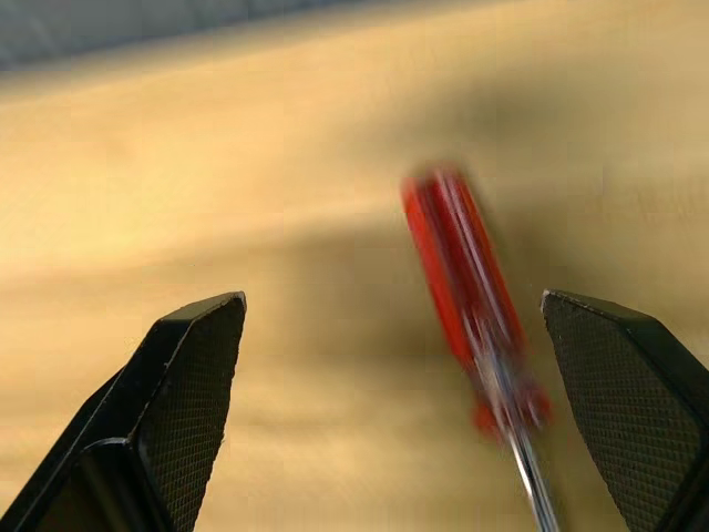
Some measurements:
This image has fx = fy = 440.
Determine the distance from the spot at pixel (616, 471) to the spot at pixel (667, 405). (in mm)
20 millimetres.
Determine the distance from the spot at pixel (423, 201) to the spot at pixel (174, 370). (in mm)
102 millimetres.
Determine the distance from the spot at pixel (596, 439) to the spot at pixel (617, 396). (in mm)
12 millimetres.
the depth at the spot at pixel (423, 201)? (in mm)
147 millimetres.
